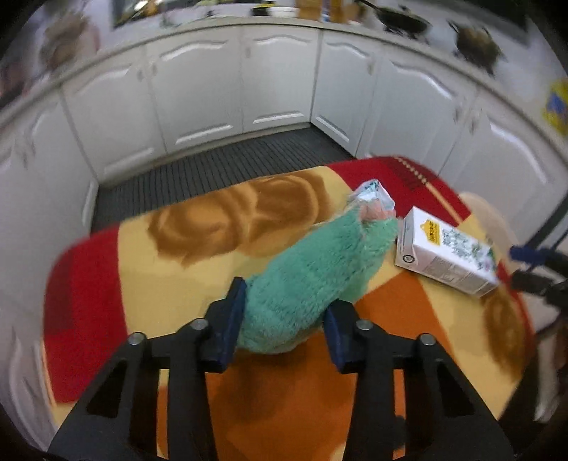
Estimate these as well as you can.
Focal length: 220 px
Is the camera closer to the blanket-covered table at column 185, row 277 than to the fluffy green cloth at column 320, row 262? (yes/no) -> No
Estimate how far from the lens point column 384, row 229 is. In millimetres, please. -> Roughly 98 millimetres from the viewpoint.
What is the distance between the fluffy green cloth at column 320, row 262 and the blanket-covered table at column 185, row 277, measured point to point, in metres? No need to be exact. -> Looks like 0.12 metres.
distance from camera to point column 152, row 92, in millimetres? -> Maybe 743 millimetres.
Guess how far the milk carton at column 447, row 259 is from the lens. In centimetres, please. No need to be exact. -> The milk carton at column 447, row 259 sits about 14 centimetres away.
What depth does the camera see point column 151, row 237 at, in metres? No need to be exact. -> Looks like 0.19 metres.
